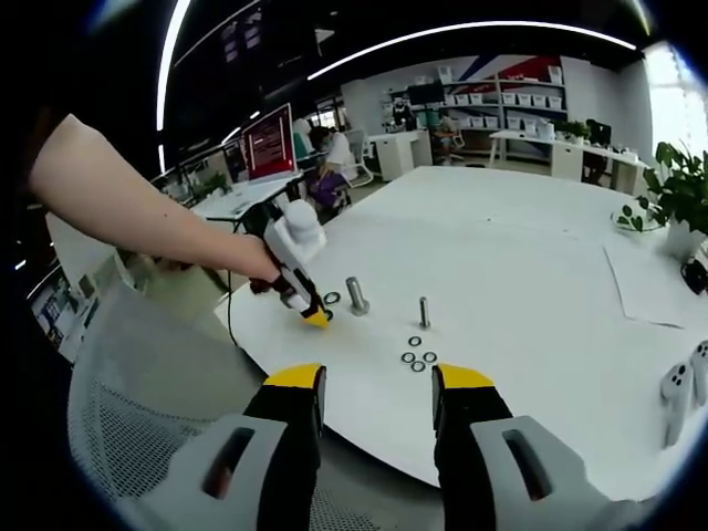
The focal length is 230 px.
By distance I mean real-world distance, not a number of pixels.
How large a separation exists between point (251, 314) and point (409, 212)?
1.689 feet

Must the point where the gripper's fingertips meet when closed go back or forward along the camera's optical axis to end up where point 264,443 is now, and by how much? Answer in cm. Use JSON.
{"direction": "back", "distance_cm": 8.1}

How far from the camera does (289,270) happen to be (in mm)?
302

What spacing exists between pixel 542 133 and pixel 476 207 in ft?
8.95

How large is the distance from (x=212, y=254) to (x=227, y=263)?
23 millimetres

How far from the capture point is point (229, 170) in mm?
4292

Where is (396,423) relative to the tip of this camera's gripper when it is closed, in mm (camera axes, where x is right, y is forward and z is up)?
(20, 98, -129)

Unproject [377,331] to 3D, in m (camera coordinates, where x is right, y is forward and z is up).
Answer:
(0.012, 0.351, -0.103)

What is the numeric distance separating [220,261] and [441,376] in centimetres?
27.3

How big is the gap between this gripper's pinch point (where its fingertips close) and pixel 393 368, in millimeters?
184

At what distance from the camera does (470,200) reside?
680 mm

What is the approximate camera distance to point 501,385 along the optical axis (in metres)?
0.23

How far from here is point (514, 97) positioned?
121.41 inches

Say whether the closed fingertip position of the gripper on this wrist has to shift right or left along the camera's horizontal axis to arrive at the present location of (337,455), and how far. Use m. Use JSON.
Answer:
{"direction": "left", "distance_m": 0.048}

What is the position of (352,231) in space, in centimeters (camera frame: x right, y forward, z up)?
(-5.0, 66.0, 9.4)

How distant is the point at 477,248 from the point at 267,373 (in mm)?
470

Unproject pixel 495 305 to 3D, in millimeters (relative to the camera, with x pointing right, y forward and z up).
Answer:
(200, 333, -66)

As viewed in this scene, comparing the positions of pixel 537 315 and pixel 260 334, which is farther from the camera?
pixel 260 334

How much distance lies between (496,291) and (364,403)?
0.27 meters

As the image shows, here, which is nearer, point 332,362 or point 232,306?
point 332,362

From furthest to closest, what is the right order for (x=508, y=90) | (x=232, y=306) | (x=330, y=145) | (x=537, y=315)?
(x=508, y=90) > (x=330, y=145) > (x=232, y=306) > (x=537, y=315)

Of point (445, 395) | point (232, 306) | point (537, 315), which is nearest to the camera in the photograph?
point (445, 395)

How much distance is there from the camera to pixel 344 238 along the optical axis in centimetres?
63.5

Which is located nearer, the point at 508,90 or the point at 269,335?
the point at 269,335

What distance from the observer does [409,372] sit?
0.28 metres

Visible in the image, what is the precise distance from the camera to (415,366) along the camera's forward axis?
0.936ft

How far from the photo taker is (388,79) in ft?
14.35
